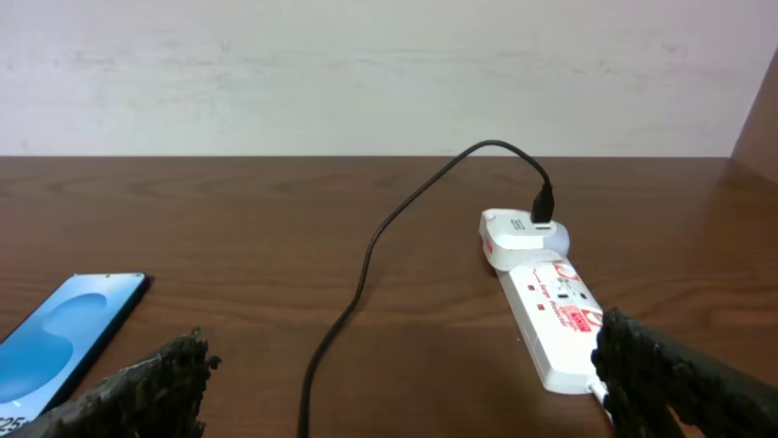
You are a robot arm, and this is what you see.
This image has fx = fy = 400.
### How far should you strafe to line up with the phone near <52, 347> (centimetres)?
My estimate is 24.9 cm left.

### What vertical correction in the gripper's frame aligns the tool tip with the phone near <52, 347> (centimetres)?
You'd move 13.8 cm down.

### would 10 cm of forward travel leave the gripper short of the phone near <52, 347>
Yep

